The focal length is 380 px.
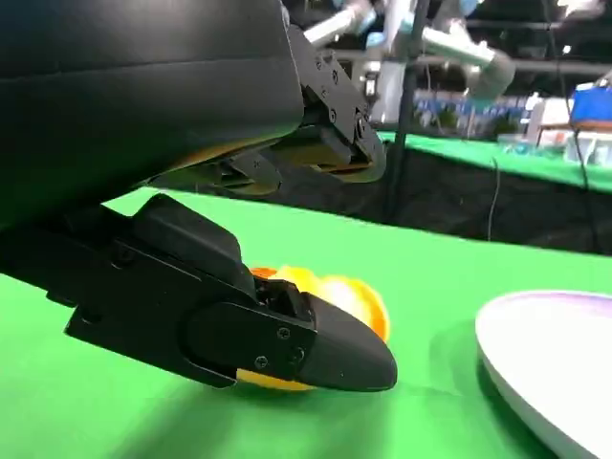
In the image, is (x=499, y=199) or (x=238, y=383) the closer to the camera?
(x=238, y=383)

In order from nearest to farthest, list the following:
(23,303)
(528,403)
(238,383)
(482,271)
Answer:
1. (528,403)
2. (238,383)
3. (23,303)
4. (482,271)

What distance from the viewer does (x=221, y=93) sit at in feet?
0.227

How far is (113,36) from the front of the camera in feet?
0.185

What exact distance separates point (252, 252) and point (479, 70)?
4.730 feet

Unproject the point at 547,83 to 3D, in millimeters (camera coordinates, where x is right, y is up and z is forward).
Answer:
(3093, 1939, 4878)

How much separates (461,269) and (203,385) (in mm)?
282

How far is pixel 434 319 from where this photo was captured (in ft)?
0.874

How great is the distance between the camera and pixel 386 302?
290 mm

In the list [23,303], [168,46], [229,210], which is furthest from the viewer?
[229,210]

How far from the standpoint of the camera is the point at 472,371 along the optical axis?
209 mm

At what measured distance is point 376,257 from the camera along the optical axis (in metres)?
0.393

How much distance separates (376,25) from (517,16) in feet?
13.918

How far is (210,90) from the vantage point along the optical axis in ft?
0.222

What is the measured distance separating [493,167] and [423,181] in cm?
15.6

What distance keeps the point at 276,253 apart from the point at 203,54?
31.9cm

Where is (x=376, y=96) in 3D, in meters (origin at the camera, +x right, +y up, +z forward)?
(0.277, 0.576, 1.601)

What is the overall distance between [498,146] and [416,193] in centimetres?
32.2

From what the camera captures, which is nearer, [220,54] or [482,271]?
[220,54]

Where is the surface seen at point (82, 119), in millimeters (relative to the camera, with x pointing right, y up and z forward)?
(-34, 17, 55)

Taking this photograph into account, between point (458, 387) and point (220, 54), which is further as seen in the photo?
point (458, 387)

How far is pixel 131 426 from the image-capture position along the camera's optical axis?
15.4cm

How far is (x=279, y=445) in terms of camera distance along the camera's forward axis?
151 mm
